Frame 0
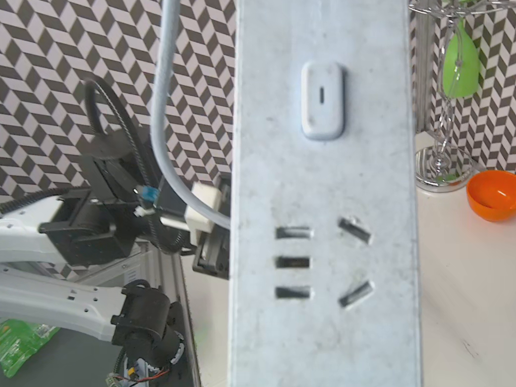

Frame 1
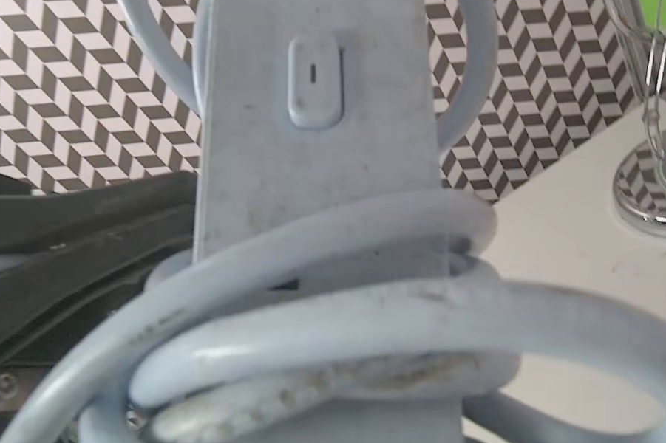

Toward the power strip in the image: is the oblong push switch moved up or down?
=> down
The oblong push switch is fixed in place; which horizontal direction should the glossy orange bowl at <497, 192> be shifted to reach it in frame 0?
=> left
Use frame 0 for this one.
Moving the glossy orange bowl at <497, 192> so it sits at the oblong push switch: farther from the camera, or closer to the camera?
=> closer
